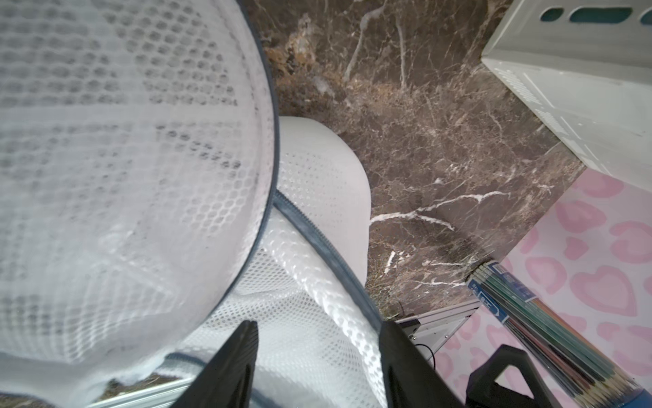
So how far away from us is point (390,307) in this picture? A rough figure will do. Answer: That's 35 centimetres.
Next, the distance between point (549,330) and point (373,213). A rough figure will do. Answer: approx 33 centimetres
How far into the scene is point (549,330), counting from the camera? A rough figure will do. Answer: Point (549,330) sits about 32 centimetres away.
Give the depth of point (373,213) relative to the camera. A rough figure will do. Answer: Estimated at 21 centimetres.
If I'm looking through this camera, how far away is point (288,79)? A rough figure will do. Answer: Maybe 12 centimetres.
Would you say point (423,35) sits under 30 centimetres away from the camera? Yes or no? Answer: Yes
